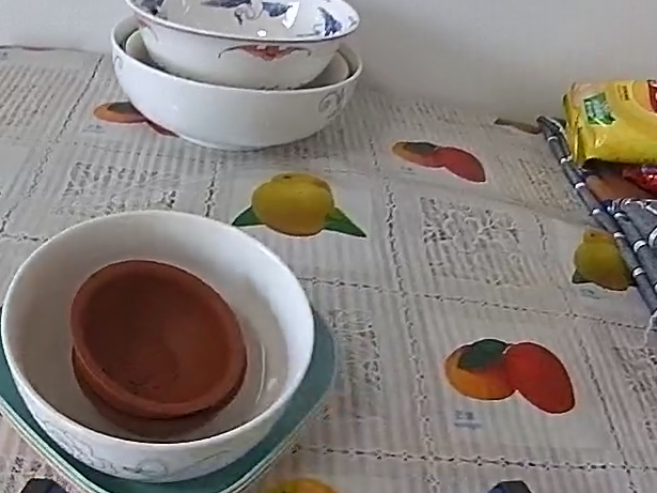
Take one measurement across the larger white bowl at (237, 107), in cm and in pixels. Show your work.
Real span ≈ 16.5 cm
Opposite edges: (116, 78), (345, 105)
Span in the image = sqrt((345 - 116)^2 + (105 - 78)^2) = 231 px
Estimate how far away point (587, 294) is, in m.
0.435
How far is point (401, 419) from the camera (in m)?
0.330
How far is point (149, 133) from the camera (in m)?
0.484
